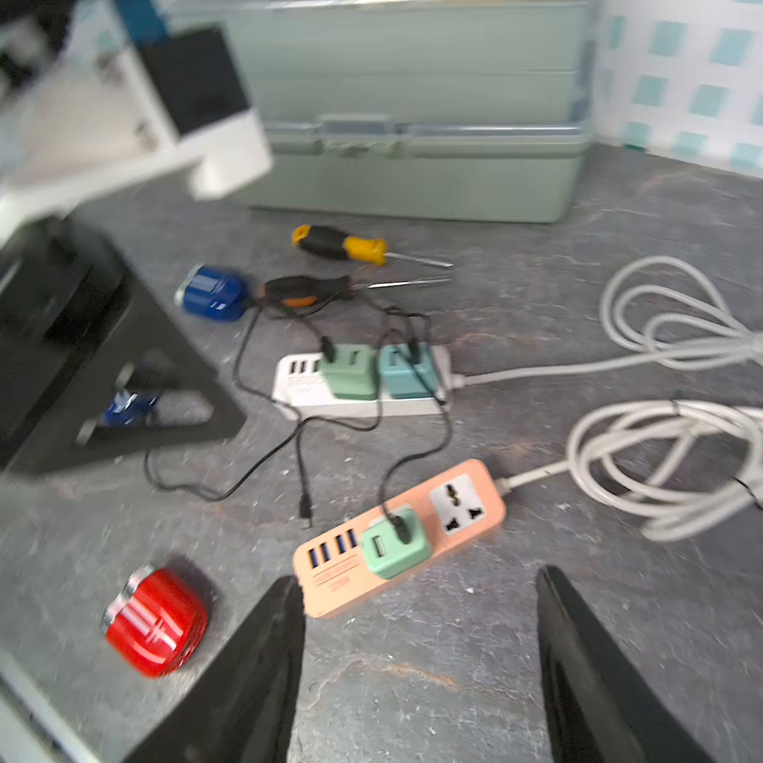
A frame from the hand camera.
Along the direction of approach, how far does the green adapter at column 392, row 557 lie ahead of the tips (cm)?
The green adapter at column 392, row 557 is 12.8 cm ahead.
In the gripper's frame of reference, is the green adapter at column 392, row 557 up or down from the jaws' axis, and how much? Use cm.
Move 13.0 cm down.
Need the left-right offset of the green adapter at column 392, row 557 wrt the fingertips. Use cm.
Should be 1.5 cm to the left.
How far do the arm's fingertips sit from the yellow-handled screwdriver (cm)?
Something like 43.1 cm.
